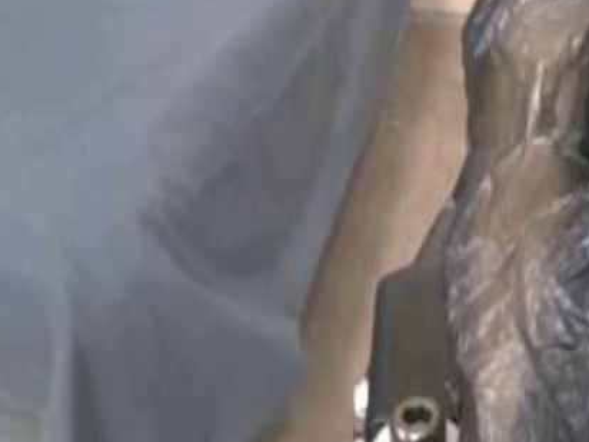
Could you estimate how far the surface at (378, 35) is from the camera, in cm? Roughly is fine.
The surface at (378, 35) has a depth from the camera of 80 cm.
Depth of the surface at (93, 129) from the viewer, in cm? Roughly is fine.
The camera is separated from the surface at (93, 129) by 52 cm.
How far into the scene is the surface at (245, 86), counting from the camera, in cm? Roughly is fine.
Measured from the camera, the surface at (245, 86) is 57 cm away.
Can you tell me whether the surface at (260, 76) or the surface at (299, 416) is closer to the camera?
Of the two, the surface at (260, 76) and the surface at (299, 416), the one nearest the camera is the surface at (260, 76).
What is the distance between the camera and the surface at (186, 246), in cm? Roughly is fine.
The camera sees the surface at (186, 246) at a depth of 50 cm.
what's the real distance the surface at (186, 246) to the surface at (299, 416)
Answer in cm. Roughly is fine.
The distance separating the surface at (186, 246) and the surface at (299, 416) is roughly 27 cm.
